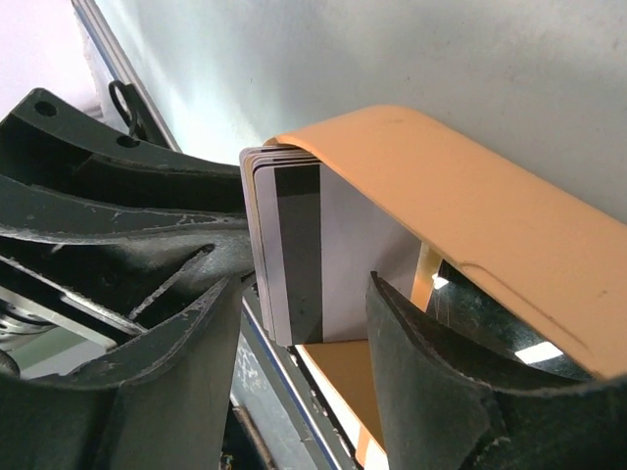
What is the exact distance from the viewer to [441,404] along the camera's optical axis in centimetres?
6.6

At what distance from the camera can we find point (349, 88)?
0.500 ft

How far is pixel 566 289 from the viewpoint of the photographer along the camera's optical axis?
3.00 inches

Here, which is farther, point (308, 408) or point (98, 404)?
point (308, 408)

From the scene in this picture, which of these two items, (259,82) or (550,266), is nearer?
(550,266)

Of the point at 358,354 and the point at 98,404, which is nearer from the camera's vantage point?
the point at 98,404

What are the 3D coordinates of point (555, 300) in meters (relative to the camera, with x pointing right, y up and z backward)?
(0.043, -0.011, -0.075)

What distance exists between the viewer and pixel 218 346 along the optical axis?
0.10 meters

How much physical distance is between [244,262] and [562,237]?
10.6 cm

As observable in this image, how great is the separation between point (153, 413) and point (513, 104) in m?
0.10

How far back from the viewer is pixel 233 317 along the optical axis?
0.13m

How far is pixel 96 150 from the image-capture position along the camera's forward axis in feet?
0.54

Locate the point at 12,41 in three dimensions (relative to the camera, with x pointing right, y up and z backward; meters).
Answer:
(-0.408, 0.262, -0.560)

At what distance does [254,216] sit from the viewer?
0.431 feet

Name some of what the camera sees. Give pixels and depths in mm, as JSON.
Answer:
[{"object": "orange tray", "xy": [496, 225], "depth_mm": 88}]

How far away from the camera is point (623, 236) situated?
0.288 ft

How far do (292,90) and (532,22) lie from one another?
11.0 cm

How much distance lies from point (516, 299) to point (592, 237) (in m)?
0.03
